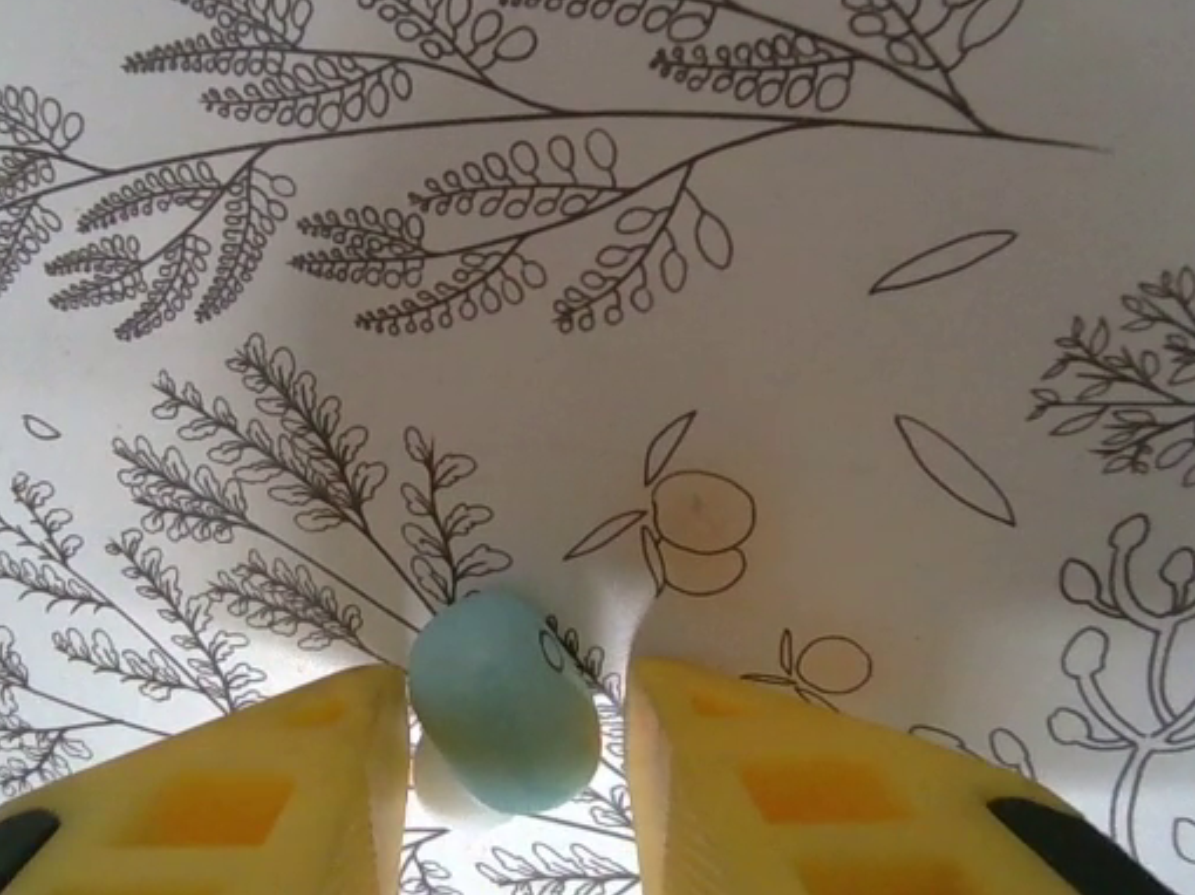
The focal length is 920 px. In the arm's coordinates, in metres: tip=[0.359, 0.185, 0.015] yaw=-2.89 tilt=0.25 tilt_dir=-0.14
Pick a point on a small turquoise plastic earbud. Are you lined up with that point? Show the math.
Small turquoise plastic earbud: at (502, 701)
Where the gripper would land: (517, 704)
Offset right in the image ≈ 0.000 m
Offset up in the image ≈ 0.005 m
Image right, in the arm's axes = (cos(yaw), sin(yaw)) = (cos(-2.89), sin(-2.89)) = (-0.969, -0.249)
Image up, in the arm's axes = (-sin(yaw), cos(yaw)) = (0.249, -0.969)
Move = offset right × image right + offset up × image up = 0.000 × (-0.969, -0.249) + 0.005 × (0.249, -0.969) = (0.001, -0.005) m
Goal = tip + move = (0.359, 0.185) + (0.001, -0.005) = (0.360, 0.180) m
Length of the move = √(0.001² + (-0.005)²) = 0.005 m
Lined up (within 0.02 m)? 0.005 < 0.02, so yes
